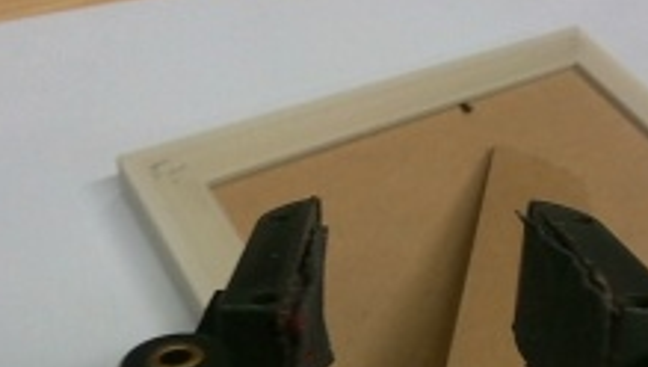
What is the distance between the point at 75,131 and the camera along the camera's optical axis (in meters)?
0.264

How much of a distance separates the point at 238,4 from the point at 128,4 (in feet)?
0.174

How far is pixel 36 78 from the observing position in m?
0.280

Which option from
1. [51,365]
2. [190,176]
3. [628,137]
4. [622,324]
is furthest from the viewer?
[628,137]

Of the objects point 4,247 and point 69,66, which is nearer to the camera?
point 4,247

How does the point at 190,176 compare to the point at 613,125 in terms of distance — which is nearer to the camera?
the point at 190,176

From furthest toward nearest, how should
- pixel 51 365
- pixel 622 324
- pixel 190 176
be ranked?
1. pixel 190 176
2. pixel 51 365
3. pixel 622 324

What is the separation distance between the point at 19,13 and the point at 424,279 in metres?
0.245

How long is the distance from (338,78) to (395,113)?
4.6 cm

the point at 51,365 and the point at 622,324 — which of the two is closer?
the point at 622,324

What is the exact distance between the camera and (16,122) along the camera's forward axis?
0.858ft

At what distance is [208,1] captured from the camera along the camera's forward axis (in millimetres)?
336

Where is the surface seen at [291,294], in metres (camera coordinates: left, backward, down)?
(0.004, -0.079, 0.014)

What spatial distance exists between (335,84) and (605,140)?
0.422 feet

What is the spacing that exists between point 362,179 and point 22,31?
0.168 m

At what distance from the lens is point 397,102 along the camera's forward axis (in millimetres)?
286

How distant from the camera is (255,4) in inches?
13.45

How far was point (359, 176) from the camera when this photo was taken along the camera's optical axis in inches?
10.07

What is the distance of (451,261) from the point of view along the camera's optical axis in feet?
0.771

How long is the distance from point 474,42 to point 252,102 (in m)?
0.136

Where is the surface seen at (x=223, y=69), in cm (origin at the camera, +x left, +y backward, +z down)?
(4.5, -30.4, -5.2)

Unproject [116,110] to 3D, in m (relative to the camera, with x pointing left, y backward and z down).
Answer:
(0.085, -0.275, -0.029)

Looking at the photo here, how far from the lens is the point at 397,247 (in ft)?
0.774
